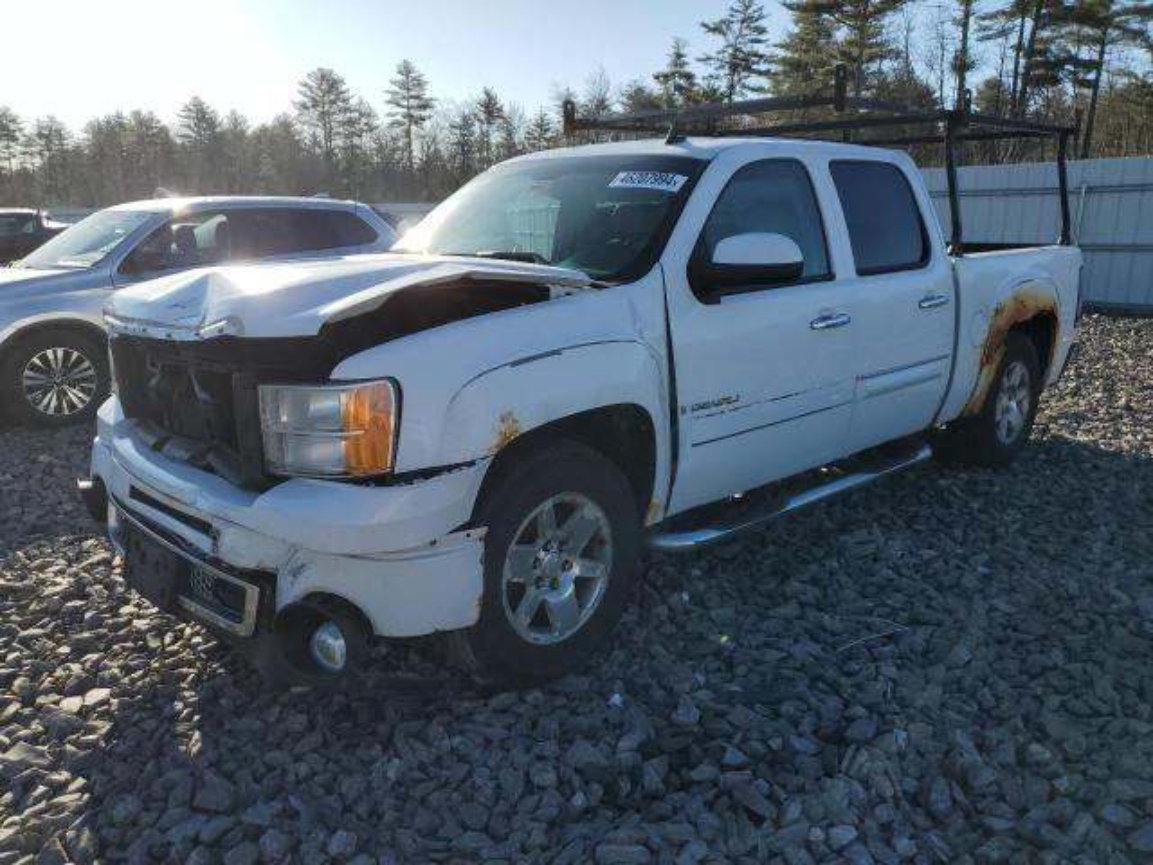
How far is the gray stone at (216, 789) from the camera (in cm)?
269.5
